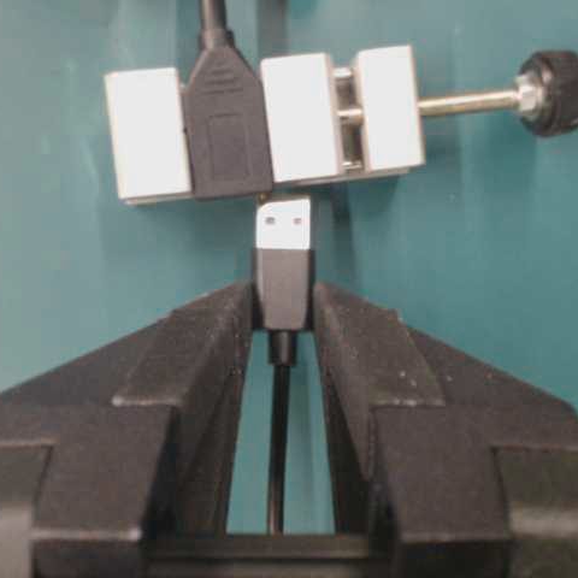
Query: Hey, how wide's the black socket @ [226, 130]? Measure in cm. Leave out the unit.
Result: 1.7
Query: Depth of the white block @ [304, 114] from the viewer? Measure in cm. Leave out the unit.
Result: 16.5
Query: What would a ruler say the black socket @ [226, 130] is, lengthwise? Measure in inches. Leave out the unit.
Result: 1.4
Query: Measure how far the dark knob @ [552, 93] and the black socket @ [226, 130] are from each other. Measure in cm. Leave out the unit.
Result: 7.2
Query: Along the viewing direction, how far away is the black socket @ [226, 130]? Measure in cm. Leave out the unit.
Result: 16.4
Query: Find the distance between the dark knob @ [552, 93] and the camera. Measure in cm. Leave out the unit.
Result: 17.3
